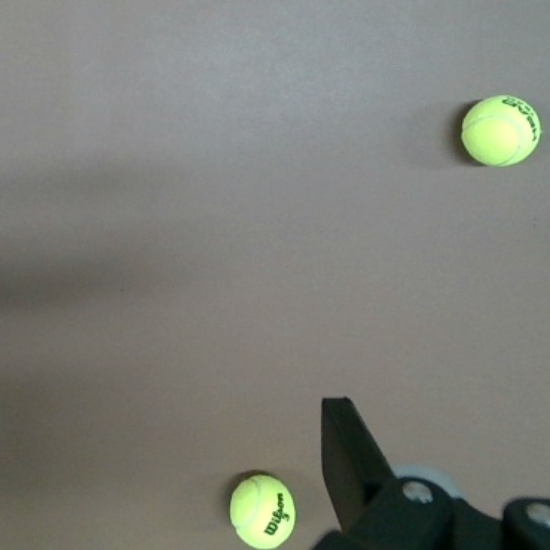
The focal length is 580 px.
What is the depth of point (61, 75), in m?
0.56
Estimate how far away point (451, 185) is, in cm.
57.7
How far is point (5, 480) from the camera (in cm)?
62.3
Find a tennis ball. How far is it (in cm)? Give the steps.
Location: (503, 125)
Edges: (501, 95), (501, 165)
Size in pixels = 165 - 95 = 70 px
True size: about 6.4 cm
Depth = focal length * true size / size in pixels = 580 * 6.4 / 70 = 53.0 cm
